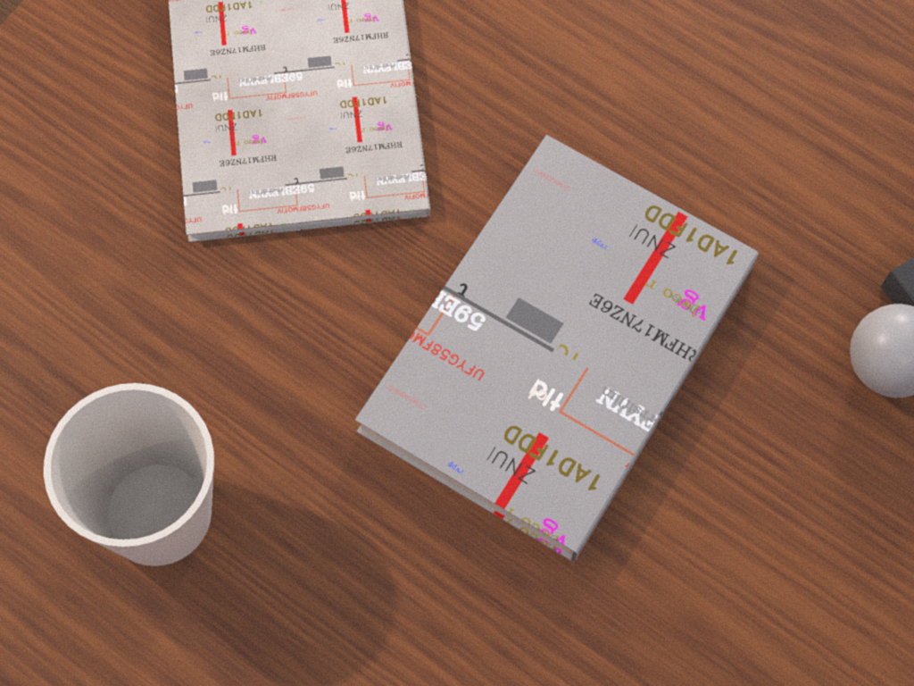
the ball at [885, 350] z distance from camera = 84.4 cm
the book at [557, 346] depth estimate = 86.6 cm
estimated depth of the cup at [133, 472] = 85.7 cm
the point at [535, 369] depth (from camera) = 86.2 cm
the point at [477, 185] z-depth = 91.9 cm
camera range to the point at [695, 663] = 83.2 cm
